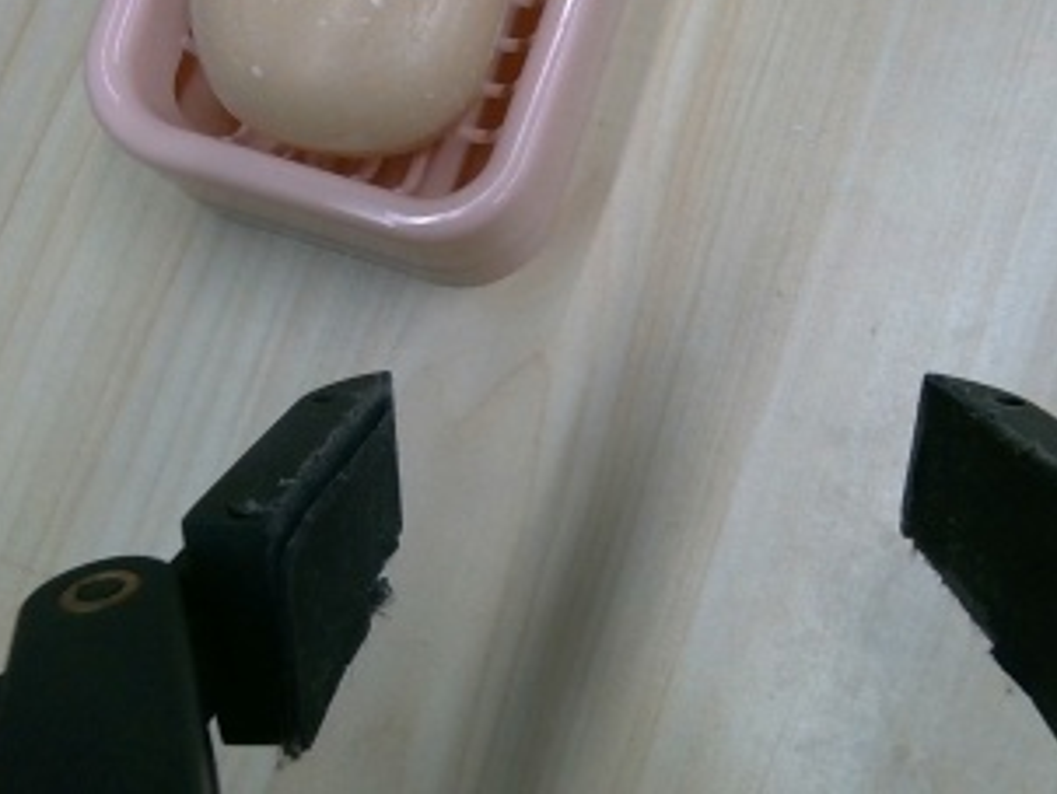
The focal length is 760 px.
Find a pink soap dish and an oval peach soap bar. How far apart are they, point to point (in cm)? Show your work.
Pink soap dish: pixel (442, 208), depth ≈ 13.2 cm
Oval peach soap bar: pixel (344, 36), depth ≈ 12.5 cm
Gap across the image ≈ 3.1 cm
Depth gap = 13.2 - 12.5 = 0.7 cm
Total distance = √(gap across the image² + depth gap²) = √(3.1² + 0.7²) = 3.2 cm
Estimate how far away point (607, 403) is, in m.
0.16
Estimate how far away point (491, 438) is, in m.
0.16
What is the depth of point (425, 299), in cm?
16.4
